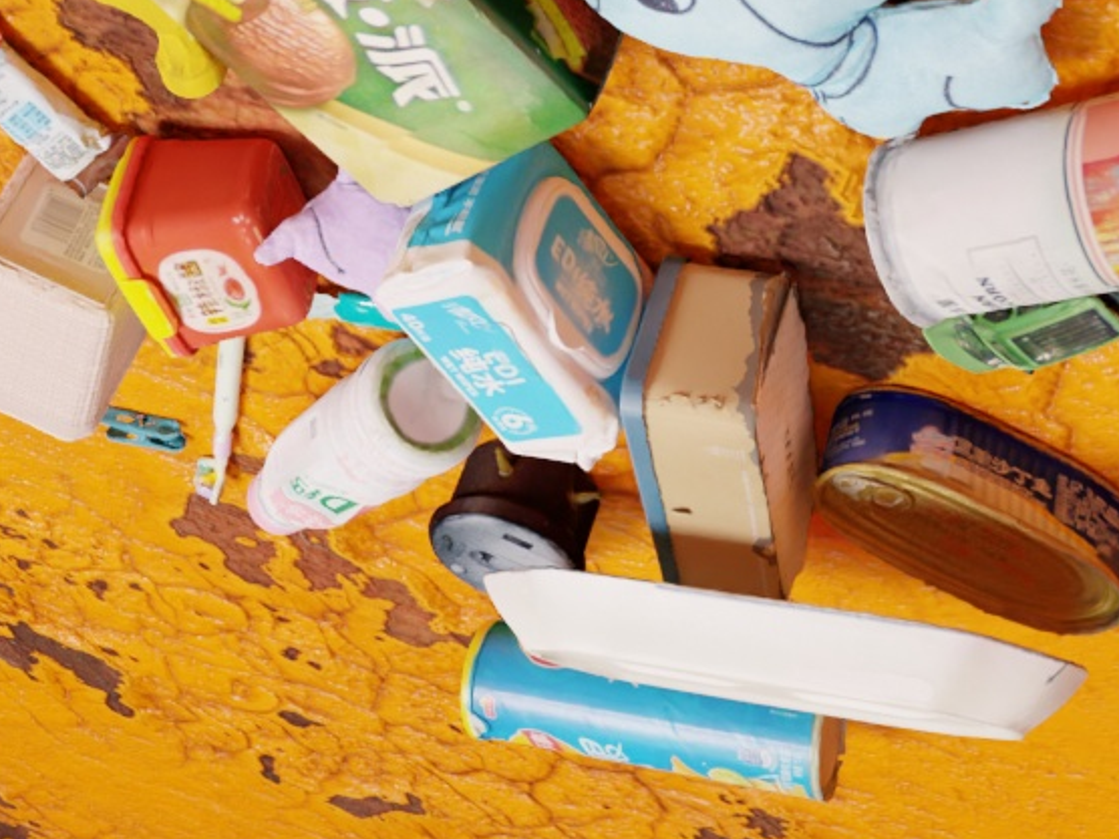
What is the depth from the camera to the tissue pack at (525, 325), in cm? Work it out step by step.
Edge pixels: (413, 208), (619, 435)
Physical size across the view ≈ 12.8 cm
Apparent size = √((619 − 413)² + (435 − 208)²) = 307 px
Focal length ≈ 1850 px
Distance = focal length × physical size ÷ apparent size = 1850 × 12.8 ÷ 307 = 77.1 cm
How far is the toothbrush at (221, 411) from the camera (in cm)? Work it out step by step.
Edge pixels: (235, 337), (207, 501)
Physical size across the view ≈ 9.1 cm
Apparent size = √((235 − 207)² + (501 − 337)²) = 166 px
Distance = focal length × physical size ÷ apparent size = 1850 × 9.1 ÷ 166 = 101.4 cm
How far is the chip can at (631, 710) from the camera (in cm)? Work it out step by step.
Edge pixels: (463, 673), (834, 781)
Physical size across the view ≈ 22.1 cm
Apparent size = √((834 − 463)² + (781 − 673)²) = 386 px
Distance = focal length × physical size ÷ apparent size = 1850 × 22.1 ÷ 386 = 105.9 cm
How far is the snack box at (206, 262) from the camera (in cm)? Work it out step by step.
Edge pixels: (188, 138), (188, 355)
Physical size across the view ≈ 9.9 cm
Apparent size = 355 − 138 = 217 px
Distance = focal length × physical size ÷ apparent size = 1850 × 9.9 ÷ 217 = 84.4 cm
